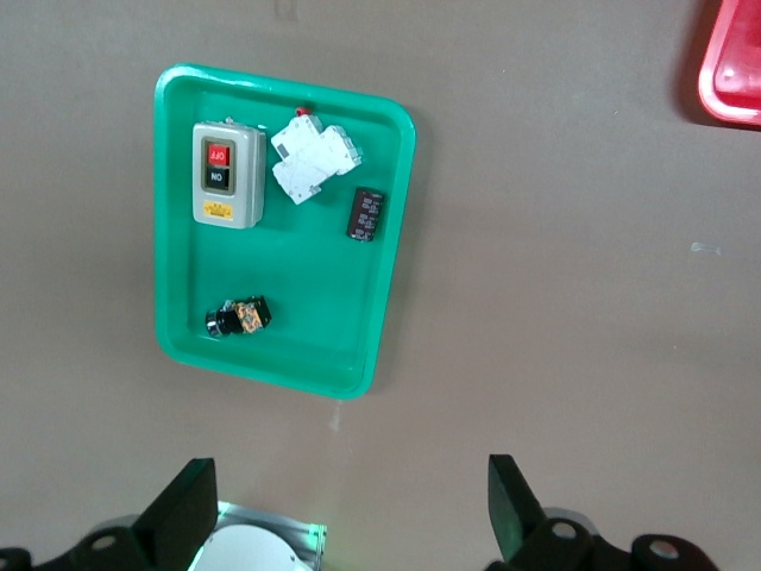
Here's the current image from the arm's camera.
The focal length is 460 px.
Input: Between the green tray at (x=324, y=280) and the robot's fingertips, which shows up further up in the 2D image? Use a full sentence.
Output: The green tray at (x=324, y=280) is further up in the 2D image.
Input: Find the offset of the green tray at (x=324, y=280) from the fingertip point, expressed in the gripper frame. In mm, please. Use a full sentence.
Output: To bring the fingertips to the green tray, the gripper must move 59 mm to the left, 42 mm up and 364 mm forward.
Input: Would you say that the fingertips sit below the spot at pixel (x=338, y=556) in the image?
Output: No.
